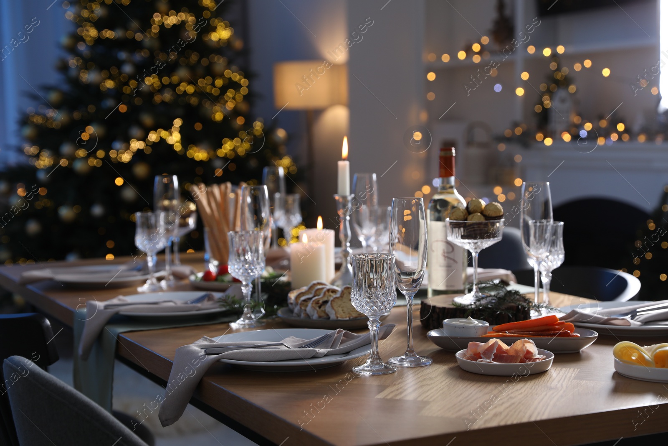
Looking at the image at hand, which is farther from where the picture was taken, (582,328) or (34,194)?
(34,194)

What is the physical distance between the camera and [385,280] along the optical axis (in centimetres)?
96

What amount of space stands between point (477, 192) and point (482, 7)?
1263 mm

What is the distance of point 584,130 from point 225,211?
103 inches

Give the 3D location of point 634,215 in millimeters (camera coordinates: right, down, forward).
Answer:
(1655, -44, 3592)

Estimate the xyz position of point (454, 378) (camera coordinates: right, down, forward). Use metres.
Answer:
(0.17, 0.22, 0.92)

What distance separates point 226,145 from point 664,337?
3.47 metres

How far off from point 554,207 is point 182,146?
233 centimetres

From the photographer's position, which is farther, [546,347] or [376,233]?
[376,233]

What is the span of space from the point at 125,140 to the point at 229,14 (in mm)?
2266

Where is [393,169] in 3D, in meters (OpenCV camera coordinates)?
(0.41, -0.37, 4.50)

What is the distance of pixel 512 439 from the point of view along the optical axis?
2.40 feet

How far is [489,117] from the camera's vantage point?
443 cm

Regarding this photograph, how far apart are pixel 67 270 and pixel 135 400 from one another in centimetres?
129

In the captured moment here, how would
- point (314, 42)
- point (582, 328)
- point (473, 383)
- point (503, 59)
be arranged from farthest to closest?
point (314, 42), point (503, 59), point (582, 328), point (473, 383)

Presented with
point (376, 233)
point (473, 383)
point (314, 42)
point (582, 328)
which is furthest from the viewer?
point (314, 42)

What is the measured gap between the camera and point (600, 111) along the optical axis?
3844 millimetres

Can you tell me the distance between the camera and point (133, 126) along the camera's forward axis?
397cm

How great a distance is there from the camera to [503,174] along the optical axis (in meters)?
4.10

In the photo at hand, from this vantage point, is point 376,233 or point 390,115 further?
point 390,115

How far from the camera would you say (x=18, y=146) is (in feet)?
13.5

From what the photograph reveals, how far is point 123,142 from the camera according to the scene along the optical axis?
395cm

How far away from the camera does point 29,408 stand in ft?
2.47
